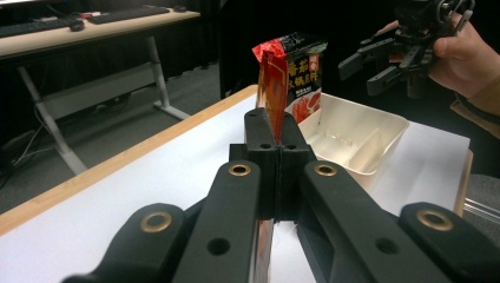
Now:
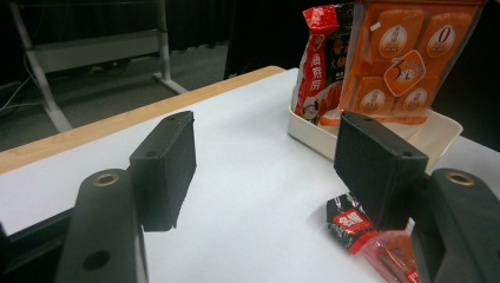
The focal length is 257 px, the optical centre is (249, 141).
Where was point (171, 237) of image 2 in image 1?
hidden
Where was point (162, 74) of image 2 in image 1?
[161, 102]
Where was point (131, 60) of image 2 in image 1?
[131, 93]
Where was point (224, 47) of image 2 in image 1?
[217, 67]
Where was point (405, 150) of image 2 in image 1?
on the gripper
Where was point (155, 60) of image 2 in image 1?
[153, 90]
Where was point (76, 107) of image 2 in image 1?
[86, 146]
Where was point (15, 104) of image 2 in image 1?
[32, 152]
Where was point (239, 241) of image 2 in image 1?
hidden
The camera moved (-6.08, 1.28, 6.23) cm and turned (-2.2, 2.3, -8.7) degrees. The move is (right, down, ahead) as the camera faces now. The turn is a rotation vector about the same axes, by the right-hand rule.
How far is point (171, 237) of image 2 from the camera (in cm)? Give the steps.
Match in image 1: hidden, so can't triangulate
Estimated depth ≈ 28.3 cm
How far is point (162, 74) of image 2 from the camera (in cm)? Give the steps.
Match in image 1: (161, 102)
Lens distortion: small
Without the rotation = (161, 102) rotated by (2.2, -2.3, 8.7) degrees = (156, 77)
Parallax in x = 156 − 162 = -6 px, too small to triangulate
Estimated depth ≈ 193.4 cm
